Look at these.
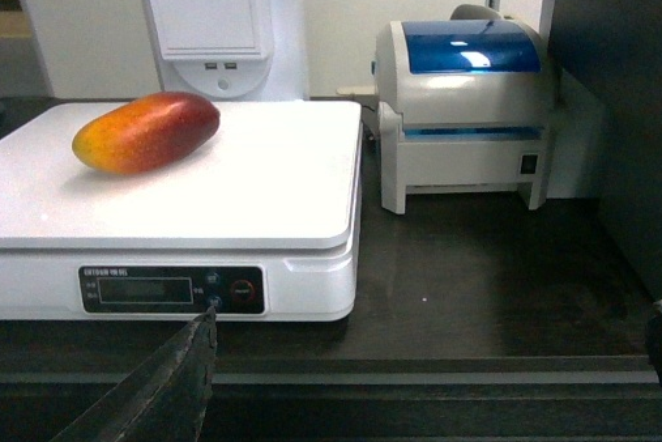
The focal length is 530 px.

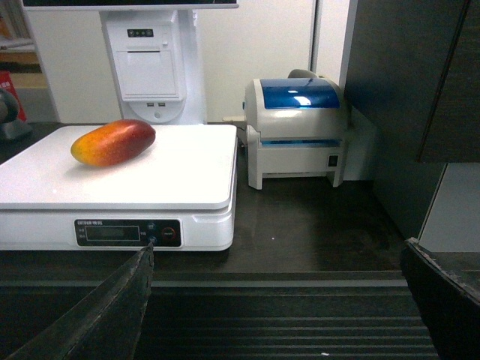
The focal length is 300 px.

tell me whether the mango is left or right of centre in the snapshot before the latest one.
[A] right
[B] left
B
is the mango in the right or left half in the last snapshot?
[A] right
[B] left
B
